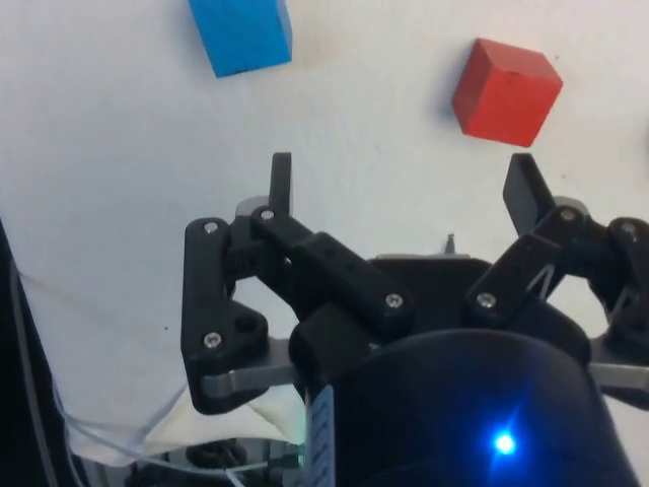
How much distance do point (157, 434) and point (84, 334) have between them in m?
0.17

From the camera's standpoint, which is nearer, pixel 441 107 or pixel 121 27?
pixel 121 27

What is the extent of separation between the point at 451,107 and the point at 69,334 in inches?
16.64

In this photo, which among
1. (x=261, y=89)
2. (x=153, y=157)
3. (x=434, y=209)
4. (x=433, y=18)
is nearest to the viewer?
(x=433, y=18)

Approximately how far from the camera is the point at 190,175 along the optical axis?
495mm

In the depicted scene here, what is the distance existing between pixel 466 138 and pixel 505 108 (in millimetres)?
71

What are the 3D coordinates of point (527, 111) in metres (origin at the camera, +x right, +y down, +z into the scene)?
(0.132, -0.094, 0.407)

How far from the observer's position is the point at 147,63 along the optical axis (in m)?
0.43

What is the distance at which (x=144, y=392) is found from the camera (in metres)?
0.67

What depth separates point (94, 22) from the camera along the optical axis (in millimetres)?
417

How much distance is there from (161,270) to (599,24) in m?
0.40

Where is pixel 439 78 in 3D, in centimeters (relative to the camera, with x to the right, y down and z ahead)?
(8.1, -12.6, 44.4)

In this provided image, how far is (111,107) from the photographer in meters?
0.46

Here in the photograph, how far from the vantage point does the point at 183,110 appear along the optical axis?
1.504 ft

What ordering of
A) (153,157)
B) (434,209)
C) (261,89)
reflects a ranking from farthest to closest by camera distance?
(434,209) > (153,157) > (261,89)

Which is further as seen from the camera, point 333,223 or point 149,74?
point 333,223

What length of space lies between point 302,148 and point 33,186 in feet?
0.72

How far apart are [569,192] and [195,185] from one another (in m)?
0.31

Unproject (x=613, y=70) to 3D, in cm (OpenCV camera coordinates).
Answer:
(20.4, -13.1, 44.3)

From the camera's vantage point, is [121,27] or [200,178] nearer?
[121,27]

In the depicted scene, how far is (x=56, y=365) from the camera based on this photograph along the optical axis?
64.2 cm

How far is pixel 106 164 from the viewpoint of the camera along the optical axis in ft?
1.60

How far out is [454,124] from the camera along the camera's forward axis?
0.47 meters
